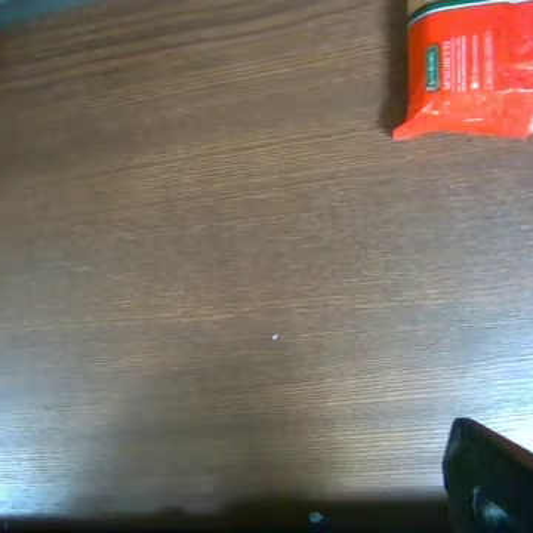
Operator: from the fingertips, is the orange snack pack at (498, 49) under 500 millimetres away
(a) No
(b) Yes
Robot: b
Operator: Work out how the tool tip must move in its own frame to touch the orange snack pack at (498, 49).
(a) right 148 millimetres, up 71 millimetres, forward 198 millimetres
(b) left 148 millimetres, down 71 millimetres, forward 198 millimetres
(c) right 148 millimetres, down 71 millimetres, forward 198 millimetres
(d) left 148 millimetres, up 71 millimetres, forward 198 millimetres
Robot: a
